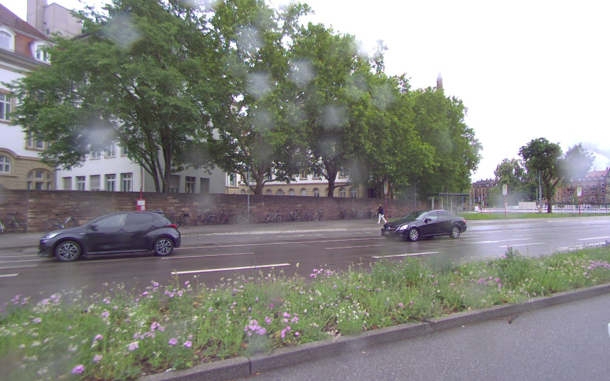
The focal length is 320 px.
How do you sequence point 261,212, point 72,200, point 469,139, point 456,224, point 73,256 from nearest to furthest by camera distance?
point 73,256
point 456,224
point 72,200
point 261,212
point 469,139

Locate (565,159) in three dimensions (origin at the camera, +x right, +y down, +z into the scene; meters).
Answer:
(37.03, -4.29, 45.60)

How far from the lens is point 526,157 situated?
4762 cm

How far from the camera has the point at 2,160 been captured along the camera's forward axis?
1213 inches

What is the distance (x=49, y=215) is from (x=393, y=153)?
3098cm

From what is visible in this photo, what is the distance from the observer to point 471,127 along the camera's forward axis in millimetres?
52250

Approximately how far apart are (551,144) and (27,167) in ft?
208

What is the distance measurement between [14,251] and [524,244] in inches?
675

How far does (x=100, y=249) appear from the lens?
987cm

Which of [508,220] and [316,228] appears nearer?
[316,228]

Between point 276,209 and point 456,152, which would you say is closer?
point 276,209

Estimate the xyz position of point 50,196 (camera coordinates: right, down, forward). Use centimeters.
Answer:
(-1425, 34, 1840)

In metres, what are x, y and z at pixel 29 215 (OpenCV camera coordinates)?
(-14.96, 1.30, 17.81)

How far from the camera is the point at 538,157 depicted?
154 ft

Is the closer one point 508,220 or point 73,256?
point 73,256

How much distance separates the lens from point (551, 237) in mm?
15140

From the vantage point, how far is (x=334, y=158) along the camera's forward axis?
3144 centimetres

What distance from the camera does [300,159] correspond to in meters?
36.2

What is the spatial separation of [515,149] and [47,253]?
56.4 m

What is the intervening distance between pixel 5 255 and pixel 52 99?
9486 mm

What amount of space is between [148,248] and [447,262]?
29.3 feet

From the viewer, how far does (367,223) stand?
24.1 meters

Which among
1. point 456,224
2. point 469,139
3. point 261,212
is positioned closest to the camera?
point 456,224
